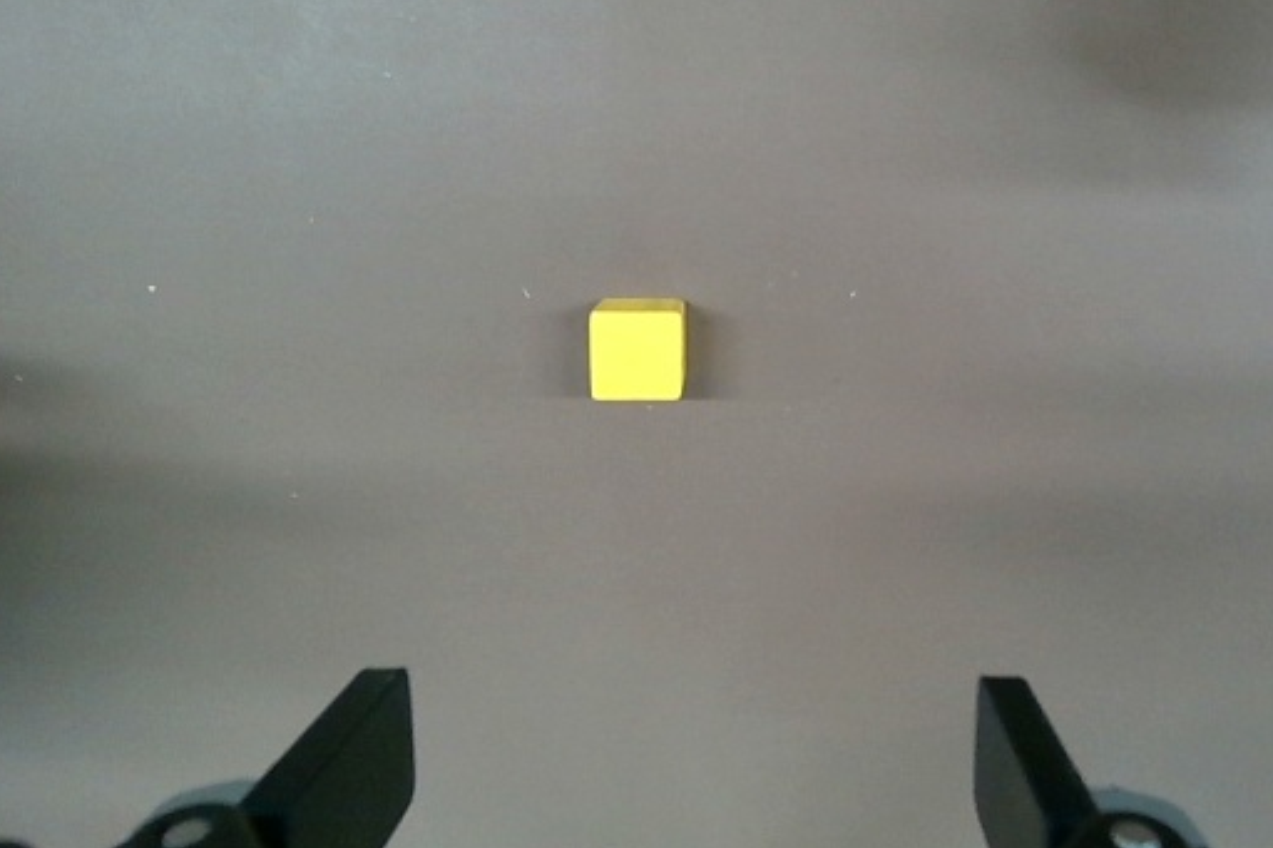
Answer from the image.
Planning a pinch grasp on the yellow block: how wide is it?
Approx. 5.5 centimeters

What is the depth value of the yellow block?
Approx. 51.9 centimeters

